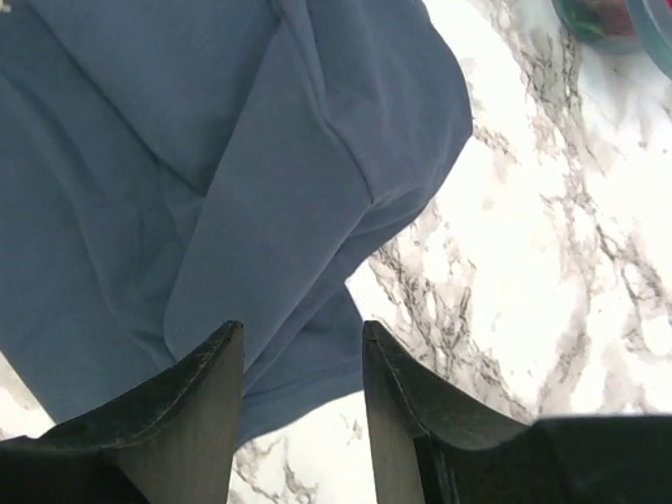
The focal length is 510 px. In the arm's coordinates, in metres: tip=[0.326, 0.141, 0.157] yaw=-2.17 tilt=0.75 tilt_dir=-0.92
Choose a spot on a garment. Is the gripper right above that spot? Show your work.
Garment: at (160, 145)
Spot straight below the gripper: (256, 281)
Error right in the picture ≈ -0.037 m
Error up in the picture ≈ 0.061 m
Picture right, in the arm's axes = (cos(yaw), sin(yaw)) = (cos(-2.17), sin(-2.17)) = (-0.564, -0.826)
Picture up, in the arm's axes = (-sin(yaw), cos(yaw)) = (0.826, -0.564)
Move = error right × picture right + error up × picture up = -0.037 × (-0.564, -0.826) + 0.061 × (0.826, -0.564) = (0.071, -0.004) m
Target = tip + move = (0.326, 0.141) + (0.071, -0.004) = (0.397, 0.137) m
Length of the move = √(0.071² + (-0.004)²) = 0.071 m
Lined up (within 0.02 m)? 0.071 ≥ 0.02, so no
